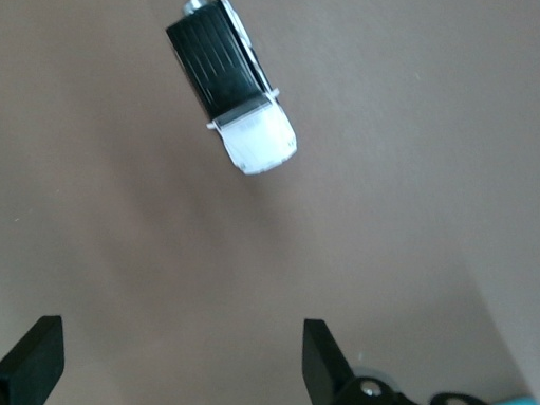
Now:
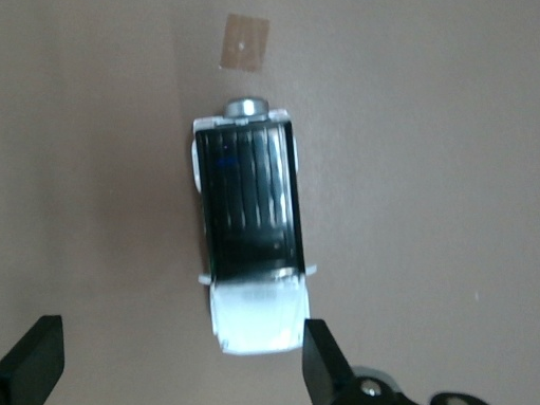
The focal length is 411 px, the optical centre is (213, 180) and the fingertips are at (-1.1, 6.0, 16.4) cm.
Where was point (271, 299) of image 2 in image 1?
[259, 123]
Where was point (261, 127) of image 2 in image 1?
[204, 11]
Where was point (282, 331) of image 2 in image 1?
[277, 143]
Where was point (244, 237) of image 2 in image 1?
[220, 84]
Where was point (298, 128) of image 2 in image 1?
[243, 9]
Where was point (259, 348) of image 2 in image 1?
[268, 163]
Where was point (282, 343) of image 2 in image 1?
[282, 152]
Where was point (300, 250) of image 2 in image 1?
[259, 79]
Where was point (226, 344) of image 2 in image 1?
[244, 168]
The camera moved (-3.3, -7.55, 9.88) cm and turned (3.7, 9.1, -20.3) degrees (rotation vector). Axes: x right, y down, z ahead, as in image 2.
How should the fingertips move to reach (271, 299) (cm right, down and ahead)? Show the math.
Match in image 1: (259, 123)
Lens distortion: small
With the camera's turn undone = (259, 123) rotated by (-3.7, -9.1, 20.3) degrees = (207, 158)
Disparity in y = 158 - 299 = -141 px
Pixels from centre = 158 - 180 = -22 px
Depth = (focal length * move down - pixels from centre * move ahead) / disparity = (411 * (-7.55) - (-22) * 9.88) / (-141) = (-3103.05 - (-217.36)) / (-141) = -2885.69 / (-141) = 20.5 cm
Right of the camera = (x - centre x) * depth / focal length = (271 - 213) * 20.5 / 411 = 2.9 cm
Down from the camera = (y - centre y) * depth / focal length = (299 - 180) * 20.5 / 411 = 5.9 cm
Offset = (right, down, depth) - fingertips = (2.9, 5.9, 20.5) - (-1.1, 6.0, 16.4) = (4.0, -0.1, 4.1) cm
Would closing now pinch that exact spot? no
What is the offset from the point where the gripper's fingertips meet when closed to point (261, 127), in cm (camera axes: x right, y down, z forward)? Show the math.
Match in image 1: (204, 11)
Lens distortion: small
With the camera's turn undone = (204, 11) rotated by (-3.7, -9.1, 20.3) degrees = (194, 36)
Disparity in y = 36 - 127 = -91 px
Pixels from centre = 36 - 180 = -144 px
Depth = (focal length * move down - pixels from centre * move ahead) / disparity = (411 * (-7.55) - (-144) * 9.88) / (-91) = (-3103.05 - (-1422.72)) / (-91) = -1680.33 / (-91) = 18.5 cm
Right of the camera = (x - centre x) * depth / focal length = (261 - 213) * 18.5 / 411 = 2.2 cm
Down from the camera = (y - centre y) * depth / focal length = (127 - 180) * 18.5 / 411 = -2.4 cm
Offset = (right, down, depth) - fingertips = (2.2, -2.4, 18.5) - (-1.1, 6.0, 16.4) = (3.3, -8.4, 2.1) cm
Would closing now pinch that exact spot? no
